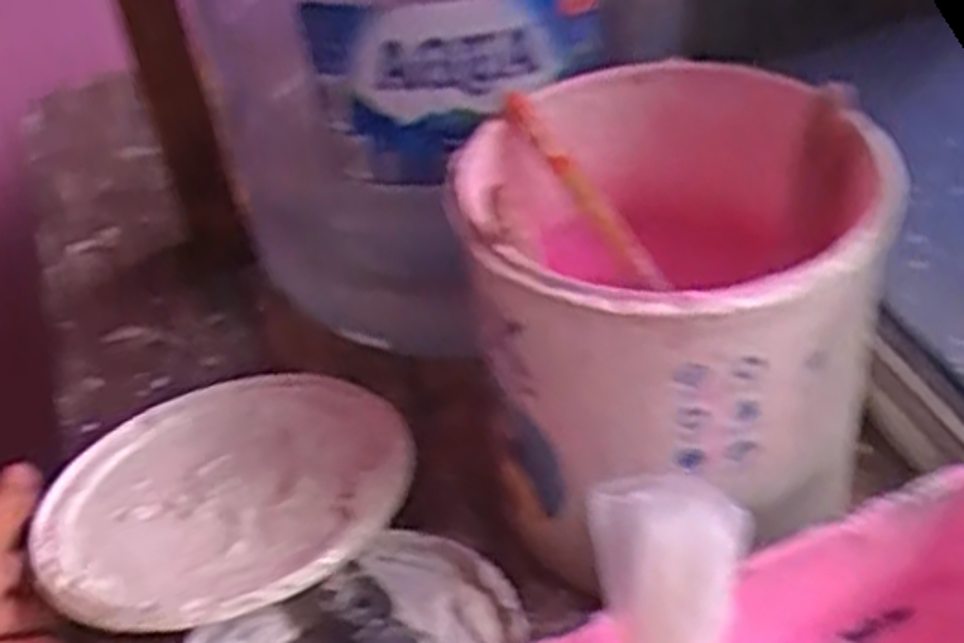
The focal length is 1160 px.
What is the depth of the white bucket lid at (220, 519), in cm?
56.5
